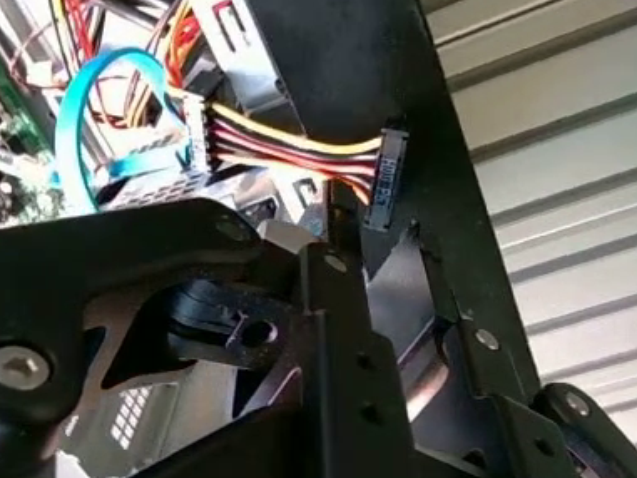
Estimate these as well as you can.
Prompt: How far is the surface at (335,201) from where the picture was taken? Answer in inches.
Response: 6.1

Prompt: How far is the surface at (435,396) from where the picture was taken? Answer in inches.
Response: 4.5

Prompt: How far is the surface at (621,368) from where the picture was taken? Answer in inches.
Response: 16.1

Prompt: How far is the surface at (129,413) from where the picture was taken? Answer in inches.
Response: 11.2

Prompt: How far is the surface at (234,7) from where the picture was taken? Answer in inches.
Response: 6.1

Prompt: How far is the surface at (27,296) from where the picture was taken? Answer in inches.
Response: 3.1

